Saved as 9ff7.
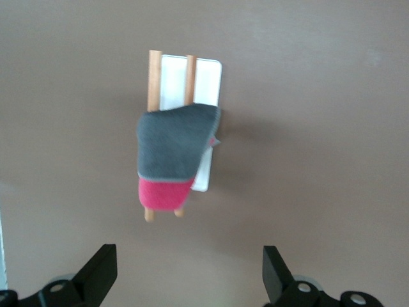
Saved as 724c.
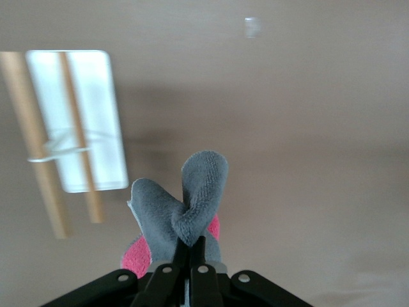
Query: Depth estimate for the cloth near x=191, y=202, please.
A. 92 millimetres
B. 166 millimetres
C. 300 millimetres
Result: B
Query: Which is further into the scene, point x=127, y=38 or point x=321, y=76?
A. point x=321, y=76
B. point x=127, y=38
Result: A
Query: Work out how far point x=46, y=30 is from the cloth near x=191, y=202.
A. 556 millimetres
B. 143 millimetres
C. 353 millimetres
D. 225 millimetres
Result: C
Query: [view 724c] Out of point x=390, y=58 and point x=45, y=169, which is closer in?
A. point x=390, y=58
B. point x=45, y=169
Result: B
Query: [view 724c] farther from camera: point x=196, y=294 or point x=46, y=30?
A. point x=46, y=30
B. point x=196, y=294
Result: A
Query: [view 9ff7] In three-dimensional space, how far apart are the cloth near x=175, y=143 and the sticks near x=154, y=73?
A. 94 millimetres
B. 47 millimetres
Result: A
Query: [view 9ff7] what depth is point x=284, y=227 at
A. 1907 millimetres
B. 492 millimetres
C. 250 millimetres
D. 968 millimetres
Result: B
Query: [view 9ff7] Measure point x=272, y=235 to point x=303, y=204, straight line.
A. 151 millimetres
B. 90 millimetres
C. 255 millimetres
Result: B
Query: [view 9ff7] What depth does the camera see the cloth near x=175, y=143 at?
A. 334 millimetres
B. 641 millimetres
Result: A
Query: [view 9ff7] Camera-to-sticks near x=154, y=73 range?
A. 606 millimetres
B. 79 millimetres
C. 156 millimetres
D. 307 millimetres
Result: D
